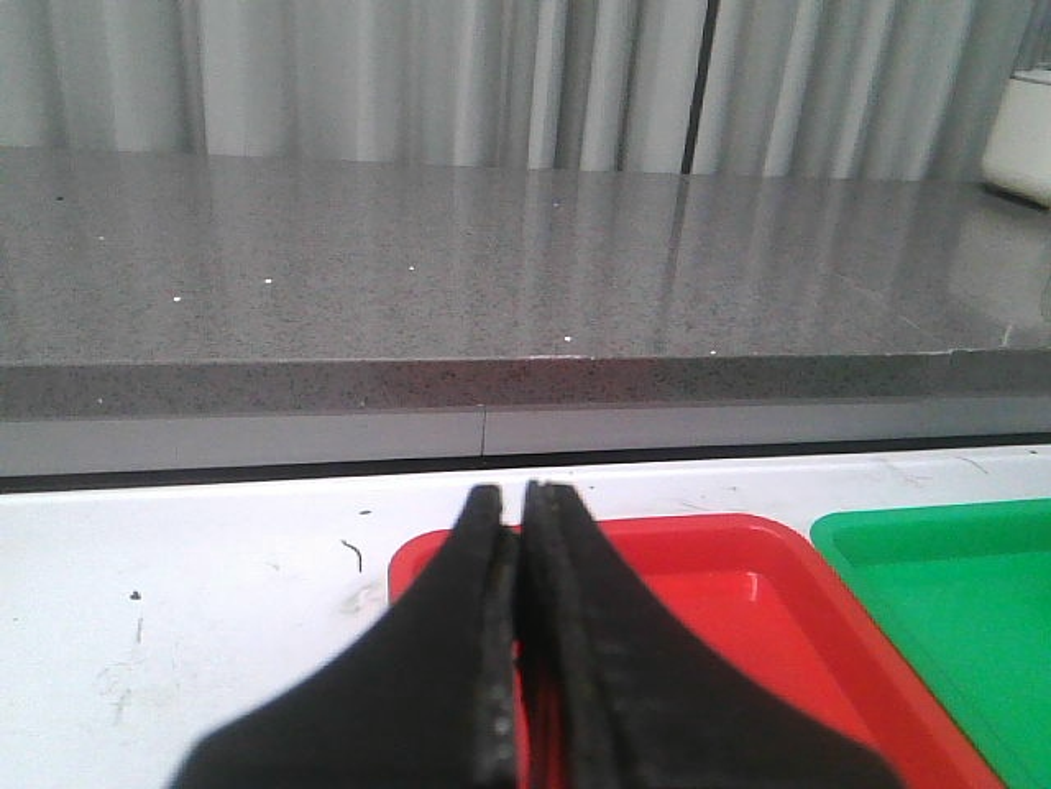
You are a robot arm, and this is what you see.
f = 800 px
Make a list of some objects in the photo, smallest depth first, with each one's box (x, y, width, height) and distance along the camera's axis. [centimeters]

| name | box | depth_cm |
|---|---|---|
| white object | [0, 445, 1051, 344] | 45.1 |
| red plastic tray | [389, 514, 614, 275] | 51.1 |
| green plastic tray | [811, 500, 240, 289] | 52.0 |
| white object | [0, 0, 1033, 179] | 130.2 |

